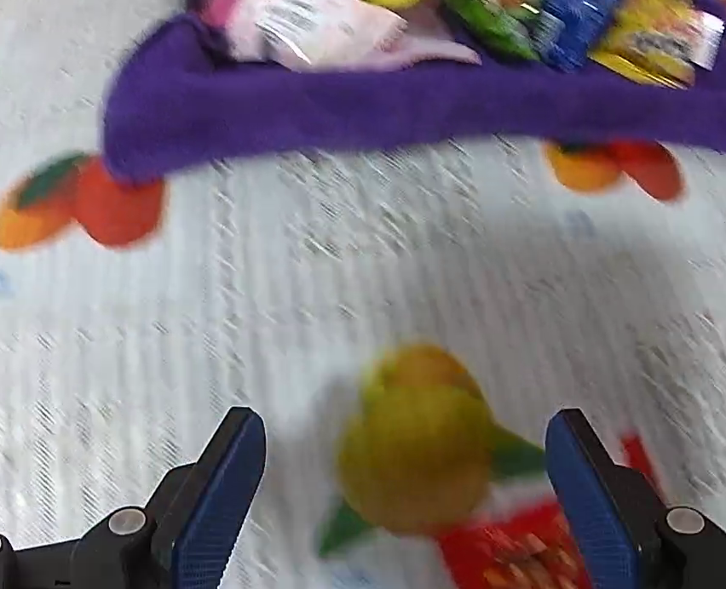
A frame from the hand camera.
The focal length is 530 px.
(1) Where along the depth axis is pixel 723,213, counting from the camera (m)? Leave out the unit.
Solution: 0.225
(2) I'm wondering how far pixel 288,225 is from pixel 723,213. Use m. Leave out the unit.
Solution: 0.220
(3) Say which is nearer to the lens: pixel 210,323 or pixel 575,21.
Solution: pixel 210,323
(4) Camera distance of pixel 235,585 (m)? Leave out the unit.
Solution: 0.132
